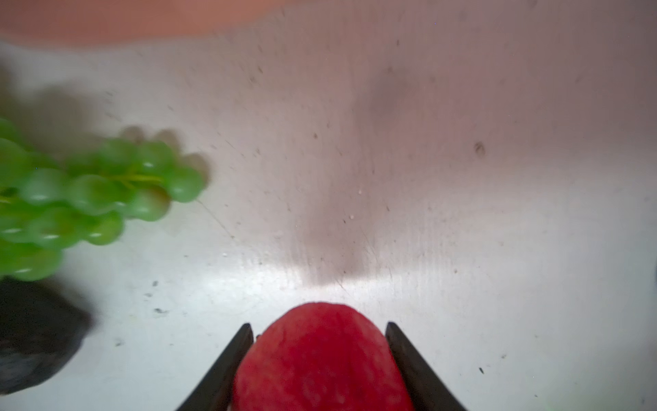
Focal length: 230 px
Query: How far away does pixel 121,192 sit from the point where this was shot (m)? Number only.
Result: 0.115
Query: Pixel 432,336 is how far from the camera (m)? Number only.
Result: 0.149
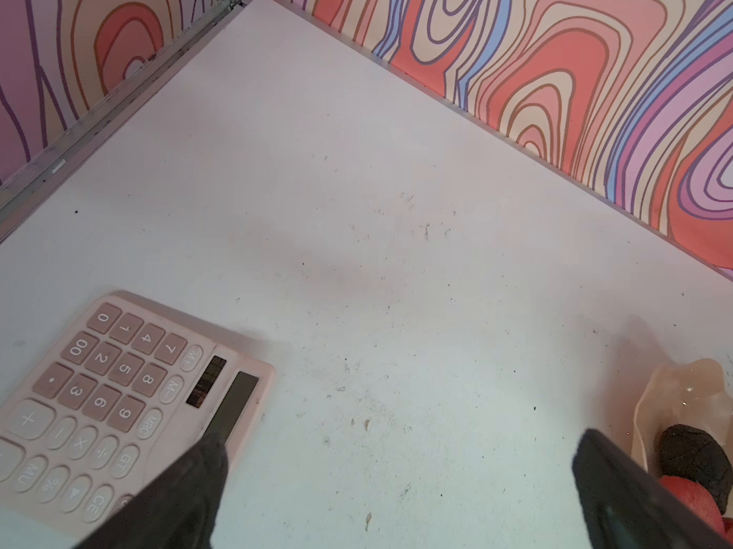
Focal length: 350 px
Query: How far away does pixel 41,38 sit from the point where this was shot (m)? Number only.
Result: 0.311
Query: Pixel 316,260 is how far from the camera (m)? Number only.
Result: 0.353
